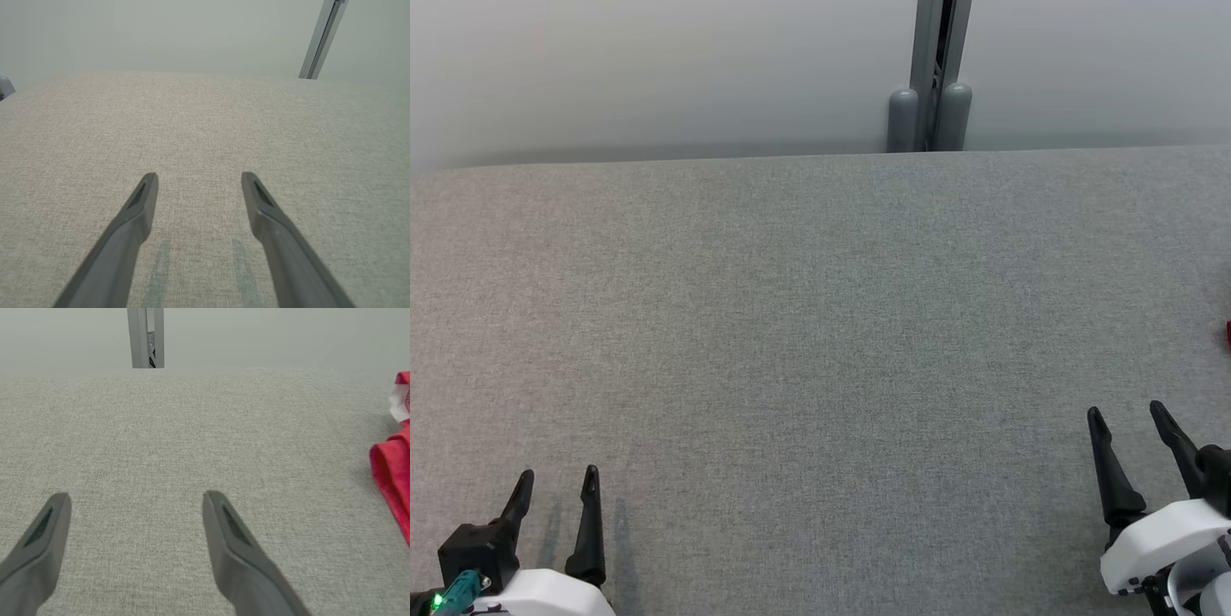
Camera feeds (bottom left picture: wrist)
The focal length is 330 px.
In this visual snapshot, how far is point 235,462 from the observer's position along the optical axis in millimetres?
229

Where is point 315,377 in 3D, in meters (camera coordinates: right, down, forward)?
(0.108, -0.085, 0.362)

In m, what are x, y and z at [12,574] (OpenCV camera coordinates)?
(-0.043, 0.026, 0.067)

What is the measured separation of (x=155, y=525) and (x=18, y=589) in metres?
0.118

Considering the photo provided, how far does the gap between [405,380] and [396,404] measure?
0.017m

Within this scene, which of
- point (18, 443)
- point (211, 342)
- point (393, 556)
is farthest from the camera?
point (211, 342)

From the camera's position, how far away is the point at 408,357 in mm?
679

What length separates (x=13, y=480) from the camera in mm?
197

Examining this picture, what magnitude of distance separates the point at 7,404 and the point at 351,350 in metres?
0.608

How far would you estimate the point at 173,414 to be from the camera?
278mm

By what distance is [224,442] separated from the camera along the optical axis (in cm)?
24.8

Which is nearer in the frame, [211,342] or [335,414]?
[335,414]

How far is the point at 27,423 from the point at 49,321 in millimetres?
431

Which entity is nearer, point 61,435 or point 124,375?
point 61,435

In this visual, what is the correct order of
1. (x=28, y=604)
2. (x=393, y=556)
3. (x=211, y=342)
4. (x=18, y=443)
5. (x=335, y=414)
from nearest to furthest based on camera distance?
(x=28, y=604)
(x=393, y=556)
(x=18, y=443)
(x=335, y=414)
(x=211, y=342)

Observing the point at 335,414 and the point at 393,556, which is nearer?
the point at 393,556

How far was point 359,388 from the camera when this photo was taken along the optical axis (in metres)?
0.344

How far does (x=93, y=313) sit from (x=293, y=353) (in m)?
0.382

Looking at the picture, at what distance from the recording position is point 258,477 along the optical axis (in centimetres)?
22.0

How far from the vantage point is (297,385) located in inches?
13.44

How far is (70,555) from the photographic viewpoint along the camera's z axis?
0.525 feet

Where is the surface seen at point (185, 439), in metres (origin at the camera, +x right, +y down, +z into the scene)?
(-0.015, -0.016, 0.248)
